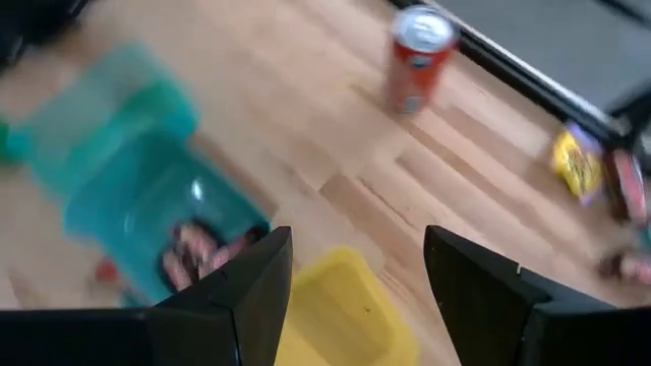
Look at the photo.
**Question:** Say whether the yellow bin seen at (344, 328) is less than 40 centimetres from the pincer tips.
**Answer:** yes

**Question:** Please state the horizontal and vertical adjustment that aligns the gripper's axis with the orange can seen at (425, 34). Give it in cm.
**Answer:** The alignment correction needed for the orange can seen at (425, 34) in the gripper's frame is 8.0 centimetres right and 7.9 centimetres up.

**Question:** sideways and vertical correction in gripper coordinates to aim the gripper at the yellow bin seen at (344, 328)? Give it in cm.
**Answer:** The gripper should go 0.3 centimetres right and 22.4 centimetres down.

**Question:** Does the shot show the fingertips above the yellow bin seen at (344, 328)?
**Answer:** Yes.

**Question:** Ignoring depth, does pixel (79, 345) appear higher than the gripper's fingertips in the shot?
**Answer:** No.

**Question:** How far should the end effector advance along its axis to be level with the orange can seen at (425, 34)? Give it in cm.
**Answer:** 25.5 centimetres ahead.

